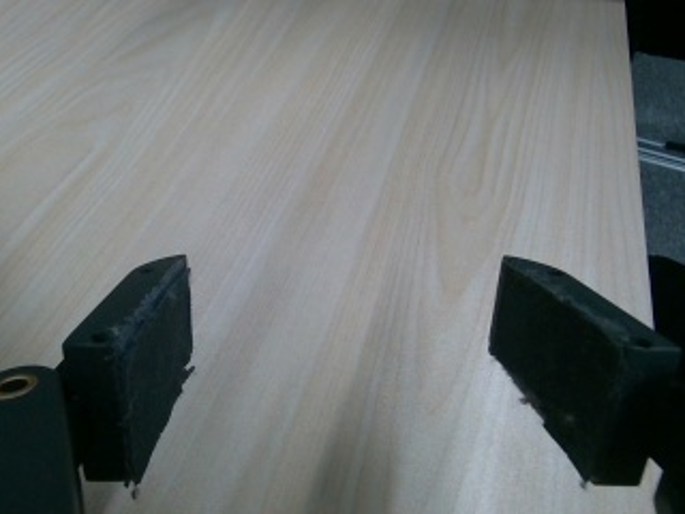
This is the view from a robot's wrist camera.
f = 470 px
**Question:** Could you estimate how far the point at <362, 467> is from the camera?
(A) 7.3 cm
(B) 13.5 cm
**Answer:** B

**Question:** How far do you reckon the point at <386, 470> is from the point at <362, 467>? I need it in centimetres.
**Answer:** 0.7 cm

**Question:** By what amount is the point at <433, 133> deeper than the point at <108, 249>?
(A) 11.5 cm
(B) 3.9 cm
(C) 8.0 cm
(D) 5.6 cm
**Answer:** D

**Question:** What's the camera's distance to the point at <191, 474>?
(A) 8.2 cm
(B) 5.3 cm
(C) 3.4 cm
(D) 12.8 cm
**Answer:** D

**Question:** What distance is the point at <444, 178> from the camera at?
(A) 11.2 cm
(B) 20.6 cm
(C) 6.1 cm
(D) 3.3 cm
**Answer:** B

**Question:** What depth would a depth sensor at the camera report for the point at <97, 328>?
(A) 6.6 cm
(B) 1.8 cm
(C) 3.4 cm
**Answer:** A

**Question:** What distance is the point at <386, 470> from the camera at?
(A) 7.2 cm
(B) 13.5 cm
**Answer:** B

